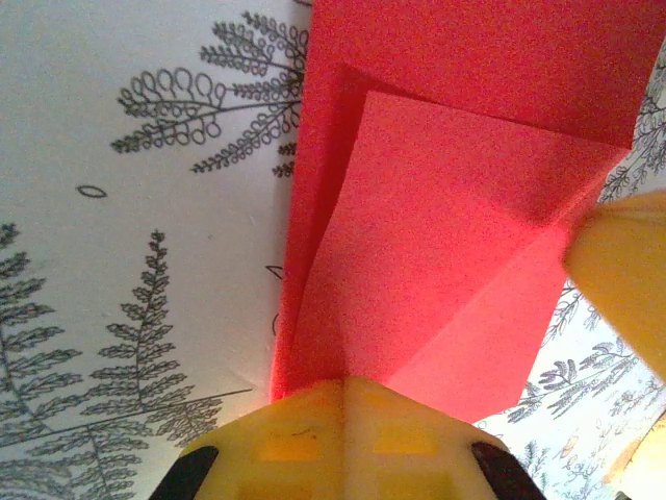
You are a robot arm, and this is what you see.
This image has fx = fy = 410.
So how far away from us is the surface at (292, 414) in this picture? Approx. 74 mm
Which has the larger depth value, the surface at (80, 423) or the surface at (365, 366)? The surface at (365, 366)
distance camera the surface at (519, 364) Approx. 130 mm
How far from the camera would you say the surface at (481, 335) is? Approx. 112 mm
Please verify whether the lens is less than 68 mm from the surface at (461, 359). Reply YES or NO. NO
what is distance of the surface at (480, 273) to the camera Approx. 100 mm
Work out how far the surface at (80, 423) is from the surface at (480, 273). Approx. 87 mm
